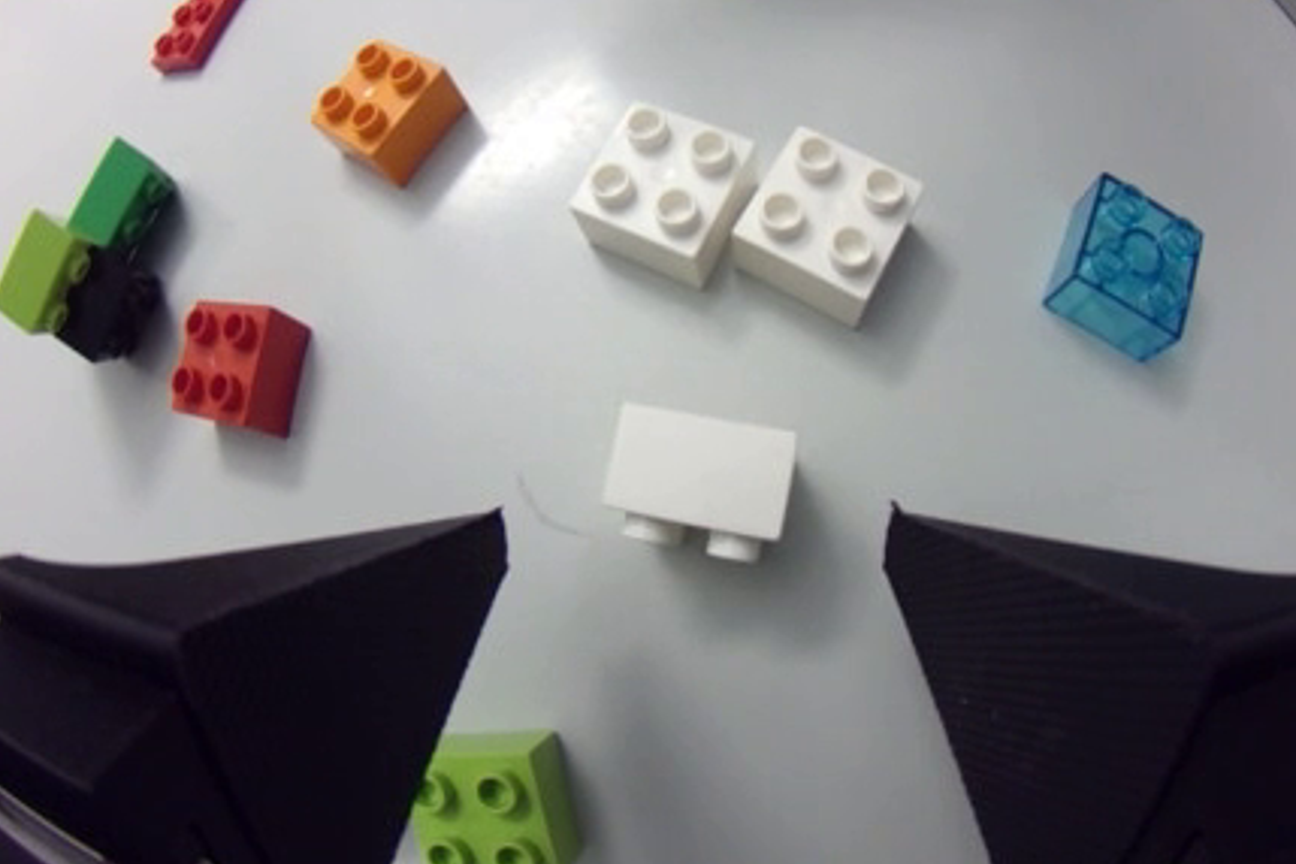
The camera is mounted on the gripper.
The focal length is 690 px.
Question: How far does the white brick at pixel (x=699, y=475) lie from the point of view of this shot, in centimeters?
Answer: I'd estimate 11.6 cm.

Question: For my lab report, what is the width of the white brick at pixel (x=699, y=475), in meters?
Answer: Around 0.019 m across.

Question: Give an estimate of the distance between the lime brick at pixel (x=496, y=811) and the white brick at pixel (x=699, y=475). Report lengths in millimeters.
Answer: Around 80 mm, point to point.

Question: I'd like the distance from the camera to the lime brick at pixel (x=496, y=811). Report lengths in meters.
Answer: Approximately 0.110 m.

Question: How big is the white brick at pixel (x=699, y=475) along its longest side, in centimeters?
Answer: Looks like 3.2 cm.

